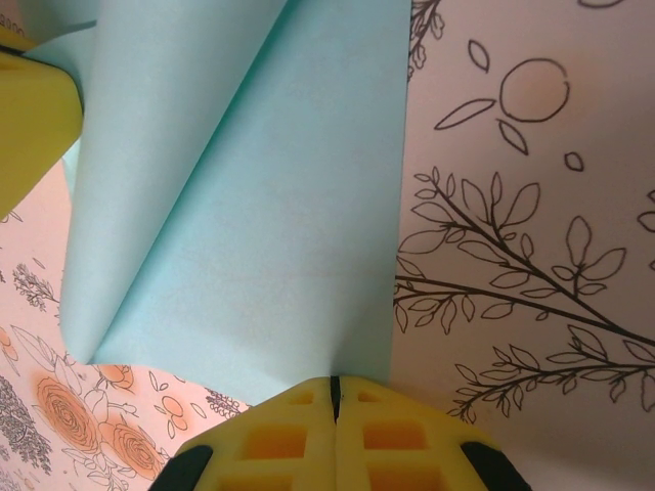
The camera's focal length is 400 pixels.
### Give the 3D distance separating the surface at <591, 235> and the surface at <314, 152>. Report lengths in inches. Format: JSON
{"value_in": 1.9}

### Give the 3D distance separating the surface at <470, 365> and the surface at <287, 339>. Report lengths in inches. Format: JSON
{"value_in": 1.6}

### Give the 3D distance separating the surface at <186, 398> and the surface at <185, 140>. Report lengths in inches. Format: JSON
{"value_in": 3.3}

### How much deeper does the surface at <186, 398> sit in the image than the surface at <591, 235>? Report lengths in inches. Format: JSON
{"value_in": 2.5}

### What is the distance between the camera and the surface at <286, 202>? Report lengths in inches. Format: JSON
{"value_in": 3.2}

### How far is the surface at <314, 152> from me, looking through this camera? Report lengths in inches. Format: JSON
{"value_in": 3.0}

